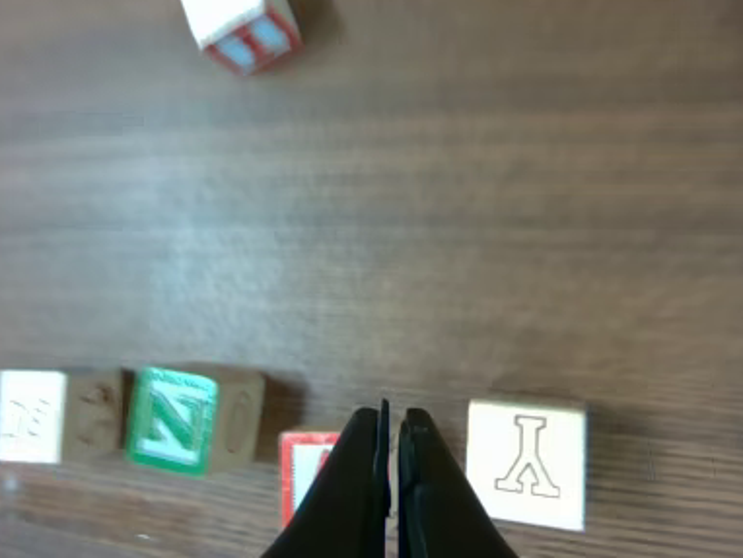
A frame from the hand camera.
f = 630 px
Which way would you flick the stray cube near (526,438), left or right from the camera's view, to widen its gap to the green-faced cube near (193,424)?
right

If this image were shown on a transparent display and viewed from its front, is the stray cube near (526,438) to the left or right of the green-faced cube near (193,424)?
right

